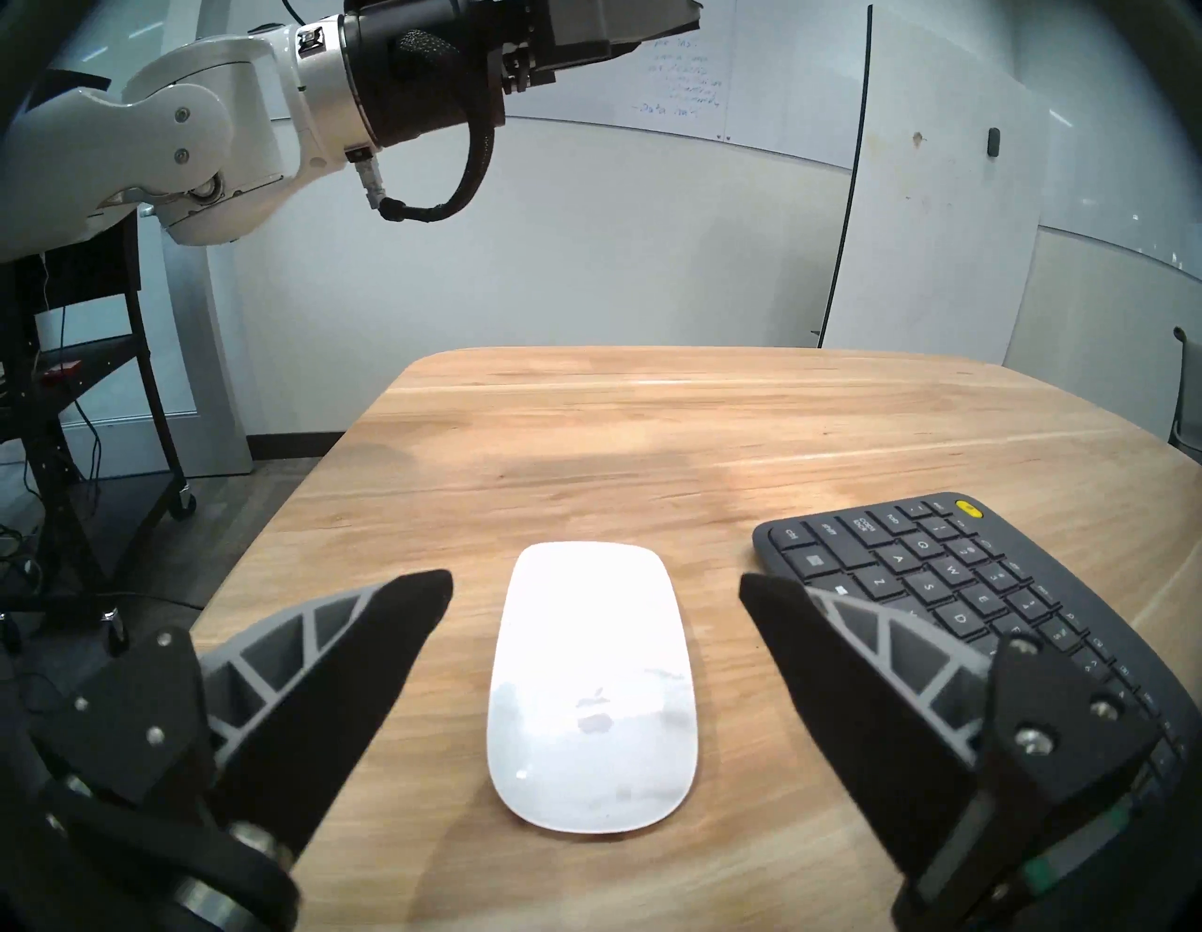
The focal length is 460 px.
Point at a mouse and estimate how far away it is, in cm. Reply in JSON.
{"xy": [594, 690], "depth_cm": 12.6}
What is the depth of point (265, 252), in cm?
144.2
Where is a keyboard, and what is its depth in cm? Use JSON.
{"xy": [963, 586], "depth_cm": 16.3}
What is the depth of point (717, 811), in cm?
10.7
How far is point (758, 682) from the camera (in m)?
0.145
